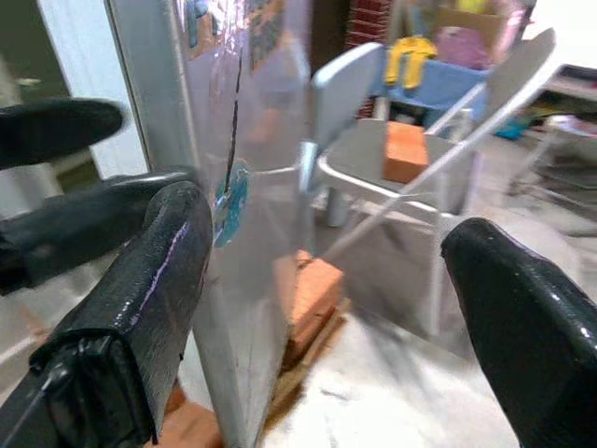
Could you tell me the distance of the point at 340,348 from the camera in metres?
0.968

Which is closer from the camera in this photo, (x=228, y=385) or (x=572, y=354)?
(x=572, y=354)

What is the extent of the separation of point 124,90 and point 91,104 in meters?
0.033

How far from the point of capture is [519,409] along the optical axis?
0.240 ft

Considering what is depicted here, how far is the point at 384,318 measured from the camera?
1.039 meters

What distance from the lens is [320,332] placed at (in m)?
0.925

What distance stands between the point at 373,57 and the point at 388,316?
700 mm

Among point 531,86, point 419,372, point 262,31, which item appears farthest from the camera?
point 419,372

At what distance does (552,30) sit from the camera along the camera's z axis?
0.779 metres

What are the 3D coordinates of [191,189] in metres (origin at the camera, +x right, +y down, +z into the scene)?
(-0.027, -0.007, 0.096)

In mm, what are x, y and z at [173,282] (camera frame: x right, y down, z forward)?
(-24, 12, 71)

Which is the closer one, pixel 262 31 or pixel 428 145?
pixel 262 31

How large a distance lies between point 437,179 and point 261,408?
561 mm

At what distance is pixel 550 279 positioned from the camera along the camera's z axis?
70 mm

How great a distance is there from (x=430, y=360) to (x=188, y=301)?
39.64 inches

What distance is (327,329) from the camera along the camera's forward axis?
0.943m

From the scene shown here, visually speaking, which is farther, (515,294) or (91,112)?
(91,112)

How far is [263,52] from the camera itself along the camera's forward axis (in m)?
0.367

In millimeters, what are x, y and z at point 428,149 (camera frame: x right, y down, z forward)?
(350, -184, 1016)

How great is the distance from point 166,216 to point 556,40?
863mm

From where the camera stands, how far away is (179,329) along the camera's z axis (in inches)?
2.88

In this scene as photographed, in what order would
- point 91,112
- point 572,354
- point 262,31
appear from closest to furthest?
point 572,354 → point 91,112 → point 262,31

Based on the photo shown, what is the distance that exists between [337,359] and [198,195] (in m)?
0.931
